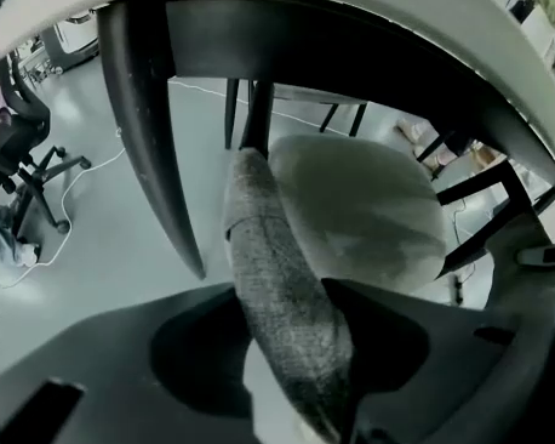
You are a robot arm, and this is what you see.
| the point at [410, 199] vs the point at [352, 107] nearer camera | The point at [410, 199]. |
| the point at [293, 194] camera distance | 9.5 inches. |
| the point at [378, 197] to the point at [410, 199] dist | 3.0 inches. |
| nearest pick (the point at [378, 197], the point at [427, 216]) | The point at [378, 197]. |
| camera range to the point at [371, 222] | 10.8 inches. |
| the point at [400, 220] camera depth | 10.7 inches. |
